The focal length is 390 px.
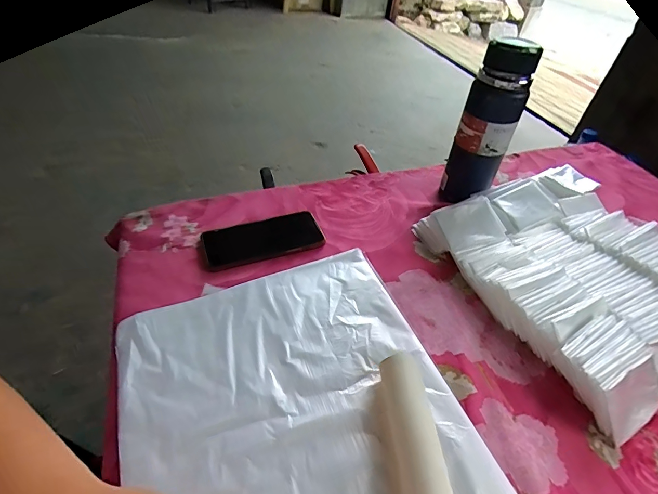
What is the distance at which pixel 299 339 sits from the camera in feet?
1.415

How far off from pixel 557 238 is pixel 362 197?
286mm

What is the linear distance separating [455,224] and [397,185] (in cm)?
16.3

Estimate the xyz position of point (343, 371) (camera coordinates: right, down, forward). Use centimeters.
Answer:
(1.5, 12.9, 40.3)

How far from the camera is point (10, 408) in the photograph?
0.954 feet

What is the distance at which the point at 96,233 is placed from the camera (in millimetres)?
1208

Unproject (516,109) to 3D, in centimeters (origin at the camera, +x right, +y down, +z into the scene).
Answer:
(25.0, -18.3, 51.8)

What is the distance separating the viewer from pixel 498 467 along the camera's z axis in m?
0.347

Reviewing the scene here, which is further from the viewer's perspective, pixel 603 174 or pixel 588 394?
pixel 603 174

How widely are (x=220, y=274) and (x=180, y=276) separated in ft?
0.165

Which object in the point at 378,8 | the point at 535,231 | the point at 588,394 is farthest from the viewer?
the point at 378,8

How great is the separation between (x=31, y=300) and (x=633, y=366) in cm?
130.8

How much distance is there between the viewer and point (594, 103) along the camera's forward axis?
57.41 inches

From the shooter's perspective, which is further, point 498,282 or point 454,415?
point 498,282

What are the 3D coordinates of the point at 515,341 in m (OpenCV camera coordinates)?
(0.214, 0.109, 0.445)

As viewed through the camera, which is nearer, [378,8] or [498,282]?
[498,282]

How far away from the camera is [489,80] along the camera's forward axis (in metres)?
0.512

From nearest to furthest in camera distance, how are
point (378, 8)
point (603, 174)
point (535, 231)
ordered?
point (535, 231)
point (603, 174)
point (378, 8)

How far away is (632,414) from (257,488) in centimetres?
36.3

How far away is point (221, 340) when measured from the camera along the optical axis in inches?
16.61

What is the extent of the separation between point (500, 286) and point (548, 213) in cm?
17.5

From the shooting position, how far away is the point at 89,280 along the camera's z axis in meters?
1.159

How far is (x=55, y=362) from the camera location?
978 mm
